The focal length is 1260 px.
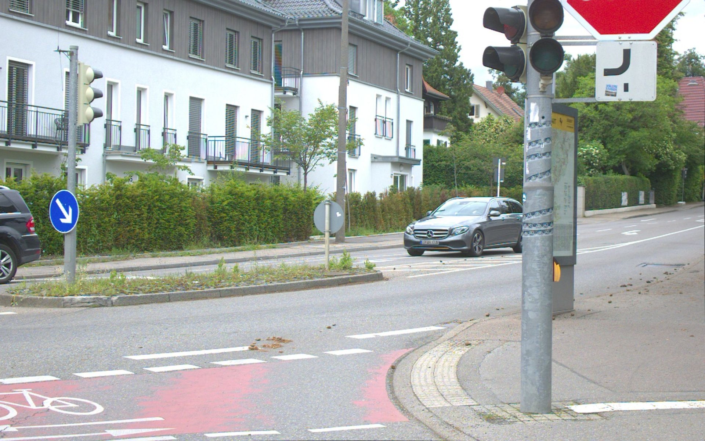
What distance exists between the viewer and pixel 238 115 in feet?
167

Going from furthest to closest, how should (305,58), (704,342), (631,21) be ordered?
(305,58), (704,342), (631,21)

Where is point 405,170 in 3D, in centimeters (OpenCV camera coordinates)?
(277, -225, 6302)

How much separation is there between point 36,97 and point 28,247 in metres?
16.4

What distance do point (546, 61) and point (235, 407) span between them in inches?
134

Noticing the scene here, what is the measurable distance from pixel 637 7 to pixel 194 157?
32.0 m

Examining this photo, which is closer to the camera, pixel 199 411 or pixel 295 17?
pixel 199 411

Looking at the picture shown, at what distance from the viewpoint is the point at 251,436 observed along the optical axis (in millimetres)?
8156

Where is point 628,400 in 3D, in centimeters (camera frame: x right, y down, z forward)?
(211, 139, 954)

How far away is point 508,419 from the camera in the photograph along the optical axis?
29.3 ft

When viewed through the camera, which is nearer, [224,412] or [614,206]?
[224,412]

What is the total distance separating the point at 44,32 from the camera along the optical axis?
3897 centimetres

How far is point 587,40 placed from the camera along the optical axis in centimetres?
922

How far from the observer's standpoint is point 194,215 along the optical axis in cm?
3467

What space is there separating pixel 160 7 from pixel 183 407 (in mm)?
37257

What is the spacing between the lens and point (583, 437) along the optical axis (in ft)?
26.8

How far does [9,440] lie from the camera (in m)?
7.90

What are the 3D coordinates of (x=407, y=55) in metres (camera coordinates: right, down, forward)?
(3.03, -8.39, 66.21)

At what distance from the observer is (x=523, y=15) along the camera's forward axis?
9.14 meters

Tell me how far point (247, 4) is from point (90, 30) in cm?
1007

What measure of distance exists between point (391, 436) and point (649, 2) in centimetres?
347

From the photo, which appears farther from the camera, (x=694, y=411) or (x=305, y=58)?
(x=305, y=58)

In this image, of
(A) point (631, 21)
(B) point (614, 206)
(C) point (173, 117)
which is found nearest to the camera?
(A) point (631, 21)
